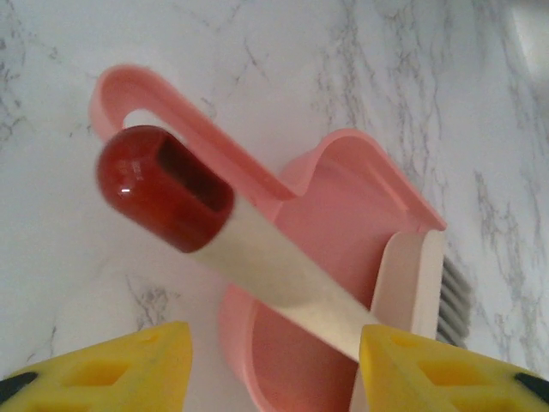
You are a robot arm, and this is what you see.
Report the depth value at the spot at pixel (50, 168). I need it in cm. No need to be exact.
Roughly 12 cm.
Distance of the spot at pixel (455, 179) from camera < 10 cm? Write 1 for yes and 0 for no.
0
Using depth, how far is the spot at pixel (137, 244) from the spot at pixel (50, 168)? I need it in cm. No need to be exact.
Roughly 4 cm.
